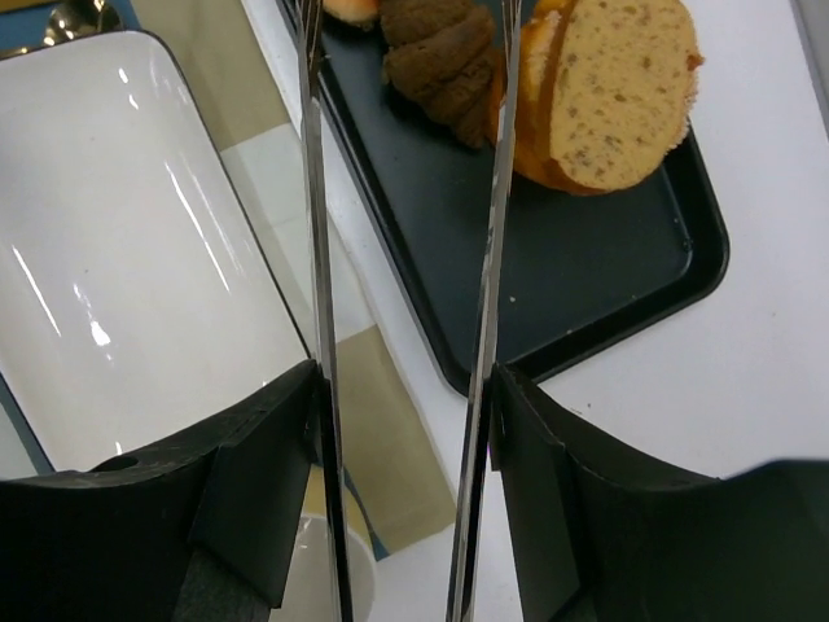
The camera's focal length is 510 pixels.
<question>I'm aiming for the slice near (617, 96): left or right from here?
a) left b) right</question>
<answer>b) right</answer>
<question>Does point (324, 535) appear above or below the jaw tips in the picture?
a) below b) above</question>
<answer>a) below</answer>
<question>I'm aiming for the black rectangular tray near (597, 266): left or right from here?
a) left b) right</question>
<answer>b) right</answer>
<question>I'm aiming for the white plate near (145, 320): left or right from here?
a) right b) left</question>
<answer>b) left</answer>
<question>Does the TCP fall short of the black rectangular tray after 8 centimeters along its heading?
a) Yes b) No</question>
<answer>a) Yes</answer>
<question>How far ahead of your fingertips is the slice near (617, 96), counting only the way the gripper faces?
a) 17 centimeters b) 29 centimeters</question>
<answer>a) 17 centimeters</answer>
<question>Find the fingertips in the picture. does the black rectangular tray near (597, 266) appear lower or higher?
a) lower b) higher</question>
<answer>b) higher</answer>
